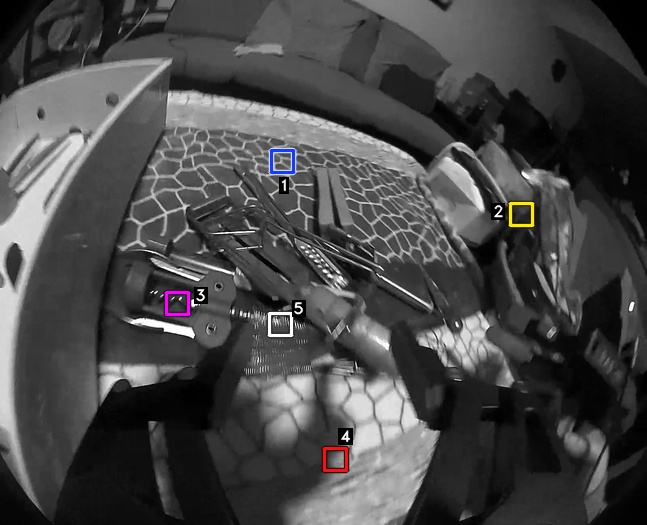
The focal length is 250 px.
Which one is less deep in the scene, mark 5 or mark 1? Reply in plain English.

Mark 5 is nearer the lens.

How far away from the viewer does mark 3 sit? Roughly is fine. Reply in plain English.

Depth: 0.16 m.

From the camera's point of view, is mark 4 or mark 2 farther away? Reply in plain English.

Mark 2 is further away.

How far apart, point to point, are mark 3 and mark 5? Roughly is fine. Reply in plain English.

Best guess: 0.08 m.

